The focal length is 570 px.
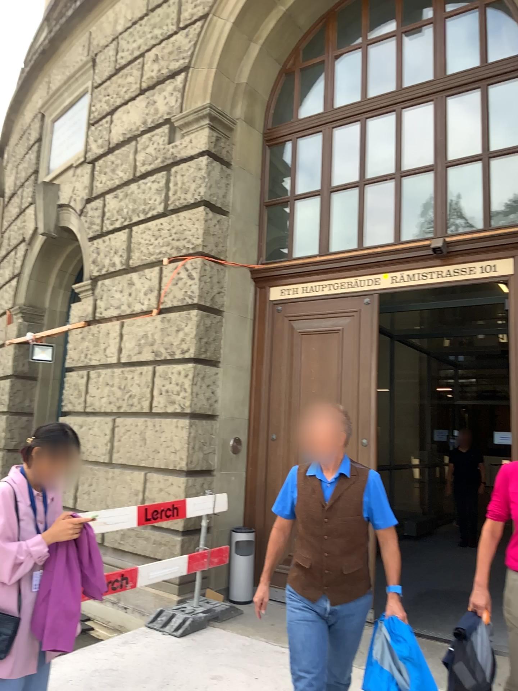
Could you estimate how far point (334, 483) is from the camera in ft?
8.82

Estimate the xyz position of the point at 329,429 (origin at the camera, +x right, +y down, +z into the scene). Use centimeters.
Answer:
(32, 40, 269)

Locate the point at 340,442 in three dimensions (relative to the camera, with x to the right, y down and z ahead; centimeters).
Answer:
(38, 47, 272)

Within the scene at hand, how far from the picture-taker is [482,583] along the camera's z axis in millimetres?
2764

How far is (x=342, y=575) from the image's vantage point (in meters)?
2.64

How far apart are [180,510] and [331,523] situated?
84.6 inches

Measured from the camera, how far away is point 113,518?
160 inches

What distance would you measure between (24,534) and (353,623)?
1.53m

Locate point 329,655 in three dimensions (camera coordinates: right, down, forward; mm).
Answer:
(311, 1408, 2592)

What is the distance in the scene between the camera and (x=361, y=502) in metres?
2.68

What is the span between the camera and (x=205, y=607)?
15.8 ft

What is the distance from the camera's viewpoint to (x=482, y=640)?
2.69m

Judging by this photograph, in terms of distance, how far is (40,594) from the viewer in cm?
218

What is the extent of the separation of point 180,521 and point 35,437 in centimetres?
241

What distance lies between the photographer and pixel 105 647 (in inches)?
160

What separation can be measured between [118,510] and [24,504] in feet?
6.54
